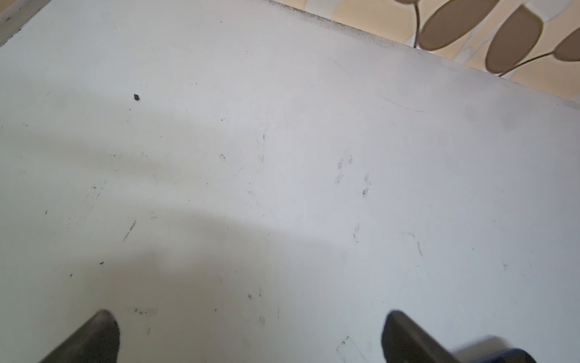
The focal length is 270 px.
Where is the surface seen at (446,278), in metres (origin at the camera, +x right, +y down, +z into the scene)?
(0.115, 0.067, 0.226)

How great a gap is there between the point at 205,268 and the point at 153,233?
39 millimetres

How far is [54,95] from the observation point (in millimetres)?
181

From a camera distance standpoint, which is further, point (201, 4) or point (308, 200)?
point (201, 4)

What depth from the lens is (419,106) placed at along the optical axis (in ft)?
1.15

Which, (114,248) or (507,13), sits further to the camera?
(507,13)

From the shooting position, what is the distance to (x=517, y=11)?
0.44m

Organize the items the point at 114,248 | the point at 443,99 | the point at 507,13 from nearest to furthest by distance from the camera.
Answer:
1. the point at 114,248
2. the point at 443,99
3. the point at 507,13

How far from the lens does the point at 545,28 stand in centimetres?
45.9

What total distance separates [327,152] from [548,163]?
0.30 meters

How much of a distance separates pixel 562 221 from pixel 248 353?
345 mm

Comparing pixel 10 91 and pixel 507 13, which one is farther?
pixel 507 13

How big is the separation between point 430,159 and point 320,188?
141 millimetres

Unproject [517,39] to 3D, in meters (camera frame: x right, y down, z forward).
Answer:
(0.349, -0.208, 0.472)

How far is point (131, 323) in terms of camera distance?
134 mm

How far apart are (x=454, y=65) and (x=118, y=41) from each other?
0.46 m

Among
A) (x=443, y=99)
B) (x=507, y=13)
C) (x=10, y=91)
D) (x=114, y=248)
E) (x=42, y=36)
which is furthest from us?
(x=507, y=13)

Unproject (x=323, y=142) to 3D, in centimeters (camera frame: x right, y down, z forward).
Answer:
(2.9, -3.5, 25.8)

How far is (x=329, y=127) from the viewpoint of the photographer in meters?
0.27

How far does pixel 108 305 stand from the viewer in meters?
0.13

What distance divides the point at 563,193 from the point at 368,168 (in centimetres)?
25.0

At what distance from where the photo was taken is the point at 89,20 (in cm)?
23.3

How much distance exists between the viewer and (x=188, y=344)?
14.0 cm
